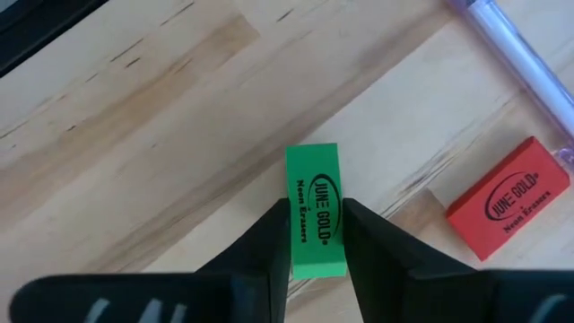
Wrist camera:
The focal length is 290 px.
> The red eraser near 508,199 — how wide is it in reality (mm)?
About 21 mm.
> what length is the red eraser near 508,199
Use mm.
Somewhere around 42 mm.
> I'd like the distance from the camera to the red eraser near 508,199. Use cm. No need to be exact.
It's roughly 10 cm from the lens.
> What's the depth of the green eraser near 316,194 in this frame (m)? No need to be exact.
The camera is 0.10 m from the green eraser near 316,194.
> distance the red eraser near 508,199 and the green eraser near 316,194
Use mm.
That's roughly 66 mm.
